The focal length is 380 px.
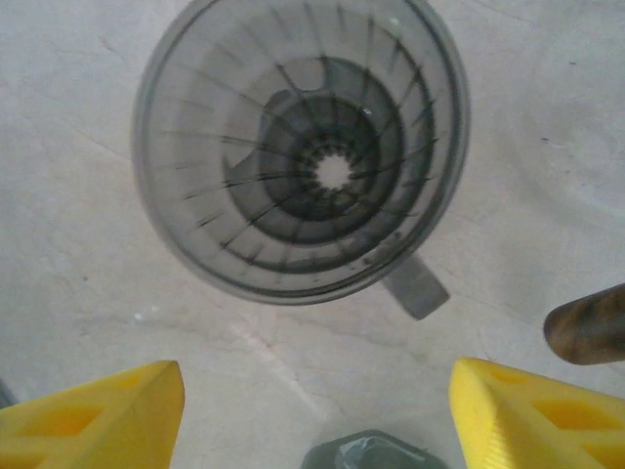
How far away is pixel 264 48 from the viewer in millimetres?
143

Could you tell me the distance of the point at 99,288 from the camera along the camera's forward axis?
231 millimetres

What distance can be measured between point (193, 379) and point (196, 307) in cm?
4.1

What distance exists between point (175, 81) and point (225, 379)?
0.504ft

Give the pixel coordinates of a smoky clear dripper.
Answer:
[299,146]

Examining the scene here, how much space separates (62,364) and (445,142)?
0.841 ft

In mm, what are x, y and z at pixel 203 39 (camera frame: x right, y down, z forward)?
(-36, -68, 133)

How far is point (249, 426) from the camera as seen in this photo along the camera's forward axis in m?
0.207

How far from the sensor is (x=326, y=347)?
0.197 meters

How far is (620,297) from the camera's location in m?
0.111

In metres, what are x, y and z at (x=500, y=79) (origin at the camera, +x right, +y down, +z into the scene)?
(0.089, -0.072, 0.176)

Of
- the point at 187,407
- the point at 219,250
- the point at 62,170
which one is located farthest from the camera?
the point at 62,170

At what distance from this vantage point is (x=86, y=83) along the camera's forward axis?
0.232 m

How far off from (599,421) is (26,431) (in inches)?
3.80

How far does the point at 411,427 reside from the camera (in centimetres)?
18.7

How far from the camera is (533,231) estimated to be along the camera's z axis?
0.173 meters

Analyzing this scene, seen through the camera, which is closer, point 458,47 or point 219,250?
point 219,250

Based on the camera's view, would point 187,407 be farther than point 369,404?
Yes
